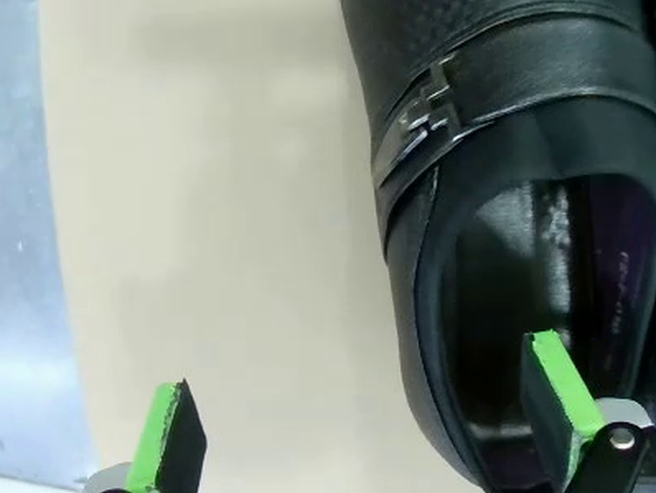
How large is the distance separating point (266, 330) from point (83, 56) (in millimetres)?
131

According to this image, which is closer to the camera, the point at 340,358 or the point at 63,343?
the point at 340,358

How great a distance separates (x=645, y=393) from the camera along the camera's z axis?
170 millimetres

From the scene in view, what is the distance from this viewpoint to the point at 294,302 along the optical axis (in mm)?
237

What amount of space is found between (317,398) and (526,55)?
0.568 ft

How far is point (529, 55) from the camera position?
0.412 feet

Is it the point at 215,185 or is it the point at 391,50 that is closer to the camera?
the point at 391,50

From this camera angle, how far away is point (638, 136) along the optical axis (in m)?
0.122

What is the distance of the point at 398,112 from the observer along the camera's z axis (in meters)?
0.151

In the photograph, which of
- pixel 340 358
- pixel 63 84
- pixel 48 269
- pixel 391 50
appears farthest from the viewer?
pixel 48 269

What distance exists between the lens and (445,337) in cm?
15.9

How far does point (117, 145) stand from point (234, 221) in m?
0.054

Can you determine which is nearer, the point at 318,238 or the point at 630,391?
the point at 630,391

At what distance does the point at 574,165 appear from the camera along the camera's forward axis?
0.392 feet

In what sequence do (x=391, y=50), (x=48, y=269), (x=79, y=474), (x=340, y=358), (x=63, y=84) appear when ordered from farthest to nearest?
(x=79, y=474)
(x=48, y=269)
(x=340, y=358)
(x=63, y=84)
(x=391, y=50)

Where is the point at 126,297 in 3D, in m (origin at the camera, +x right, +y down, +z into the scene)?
(-0.084, 0.021, 0.238)

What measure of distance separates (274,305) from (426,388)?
0.090m

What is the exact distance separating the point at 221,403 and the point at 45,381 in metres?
1.248

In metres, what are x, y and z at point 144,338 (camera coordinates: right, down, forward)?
(-0.078, 0.040, 0.244)

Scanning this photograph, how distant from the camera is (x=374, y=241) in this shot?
22.8 centimetres

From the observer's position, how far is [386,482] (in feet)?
0.875

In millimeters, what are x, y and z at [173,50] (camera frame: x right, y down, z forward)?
(-56, -72, 205)

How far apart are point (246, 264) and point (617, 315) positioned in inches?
5.42
